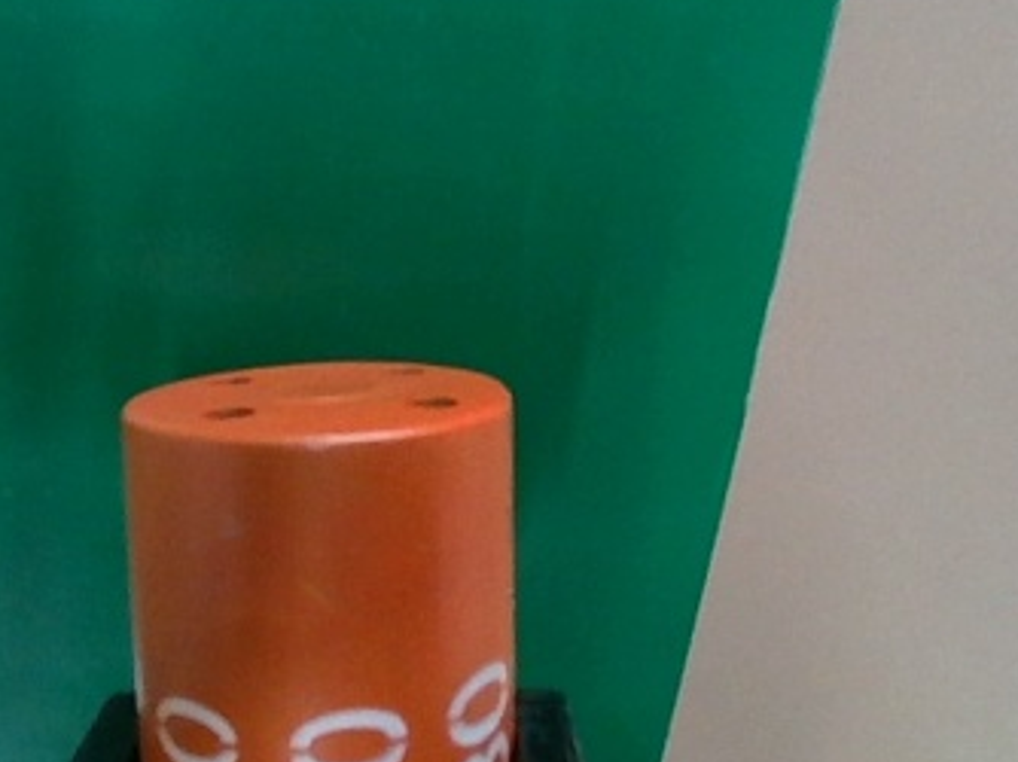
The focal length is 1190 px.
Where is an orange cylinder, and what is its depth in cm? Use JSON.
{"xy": [318, 510], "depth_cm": 11.5}
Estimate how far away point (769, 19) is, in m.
0.181
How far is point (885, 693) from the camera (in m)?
0.316
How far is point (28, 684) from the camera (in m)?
0.178
